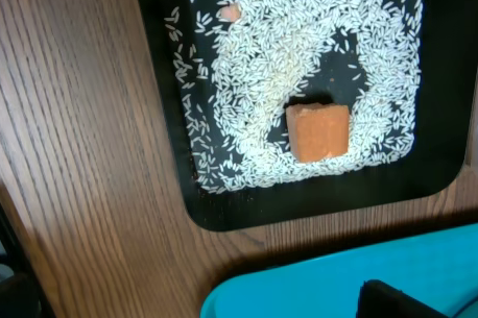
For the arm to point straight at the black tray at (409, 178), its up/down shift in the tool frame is 4.7 cm down.
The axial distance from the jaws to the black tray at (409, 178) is 16.4 cm.
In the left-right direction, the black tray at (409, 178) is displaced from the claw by 16.5 cm right.
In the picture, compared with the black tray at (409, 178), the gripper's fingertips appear lower.
